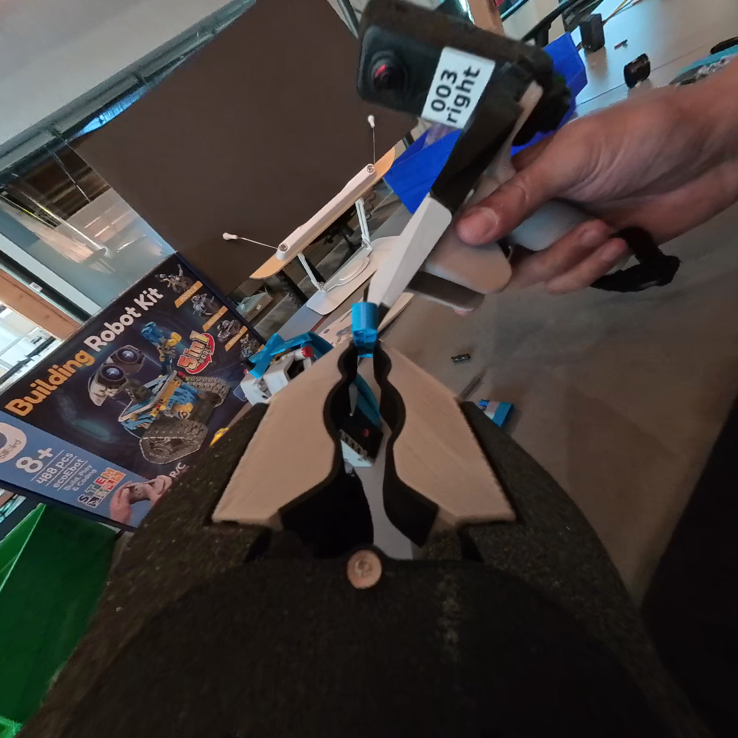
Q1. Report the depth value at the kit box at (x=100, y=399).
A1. 383 mm

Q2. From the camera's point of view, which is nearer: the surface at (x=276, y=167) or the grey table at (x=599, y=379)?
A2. the grey table at (x=599, y=379)

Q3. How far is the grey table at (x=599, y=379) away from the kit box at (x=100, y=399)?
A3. 514 mm

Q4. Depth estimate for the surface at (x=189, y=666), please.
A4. 41 mm

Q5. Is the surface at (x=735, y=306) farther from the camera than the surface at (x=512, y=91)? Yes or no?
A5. yes

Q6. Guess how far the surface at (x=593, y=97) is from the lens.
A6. 513 mm

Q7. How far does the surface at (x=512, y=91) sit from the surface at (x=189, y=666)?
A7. 208 mm

